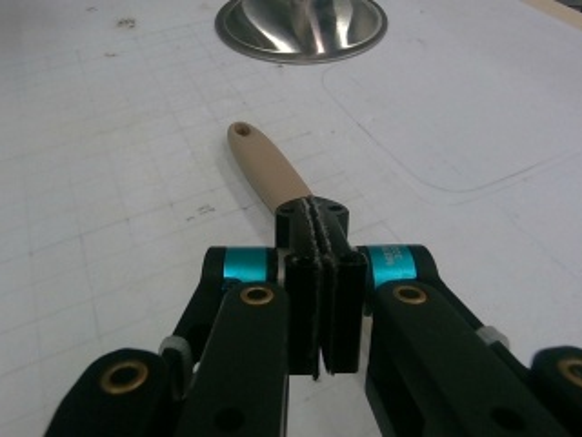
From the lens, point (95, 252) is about 187 millimeters away.
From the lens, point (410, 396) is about 64 millimeters away.
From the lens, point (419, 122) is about 254 millimeters away.
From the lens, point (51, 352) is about 156 millimeters away.
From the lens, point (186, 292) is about 175 millimeters away.
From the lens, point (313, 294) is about 76 millimeters away.
